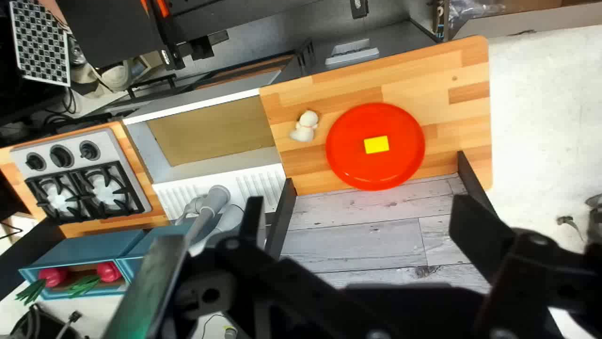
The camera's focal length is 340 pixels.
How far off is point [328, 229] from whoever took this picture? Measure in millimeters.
634 mm

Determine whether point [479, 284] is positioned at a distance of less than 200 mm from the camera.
No

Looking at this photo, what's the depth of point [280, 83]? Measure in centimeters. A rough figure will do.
64 cm

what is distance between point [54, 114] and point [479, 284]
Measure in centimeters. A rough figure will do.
148 cm

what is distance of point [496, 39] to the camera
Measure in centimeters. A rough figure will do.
57 cm

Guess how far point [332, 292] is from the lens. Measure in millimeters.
86 mm

